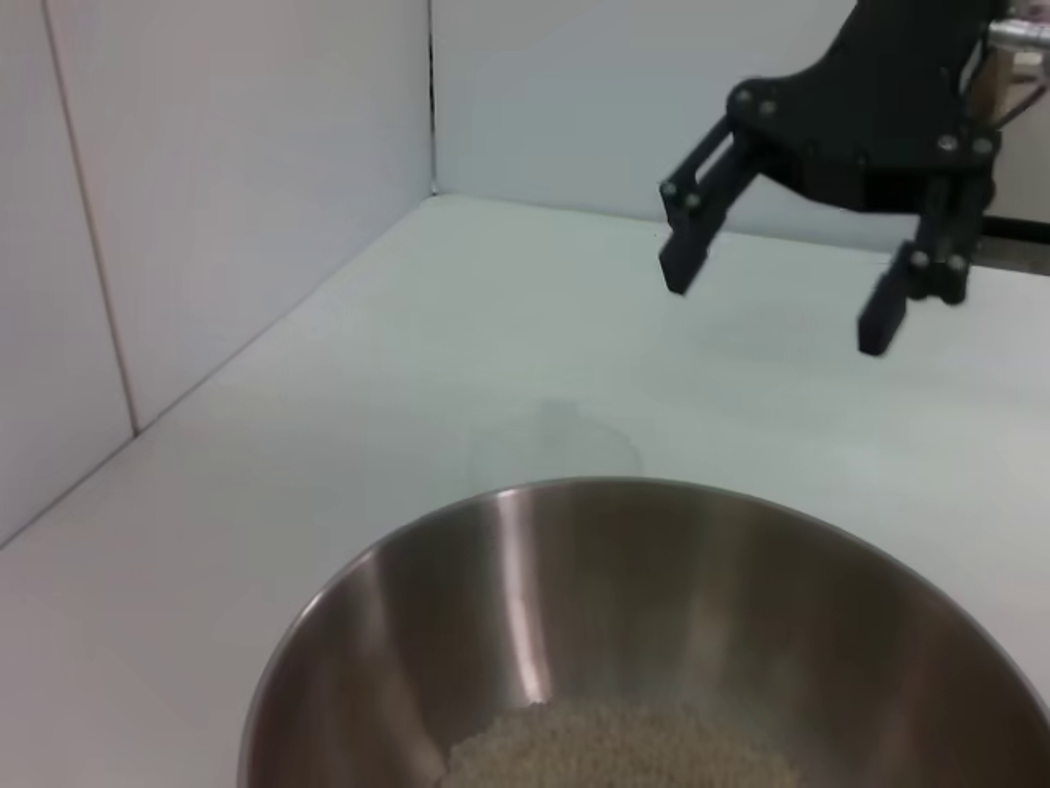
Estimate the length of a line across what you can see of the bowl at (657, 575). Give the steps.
Actual span ~ 21.7 cm
Edge pixels: (287, 632), (986, 632)
Apparent span = 986 - 287 = 699 px
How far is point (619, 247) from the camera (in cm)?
76.2
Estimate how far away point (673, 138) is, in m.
0.78
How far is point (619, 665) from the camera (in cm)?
38.5
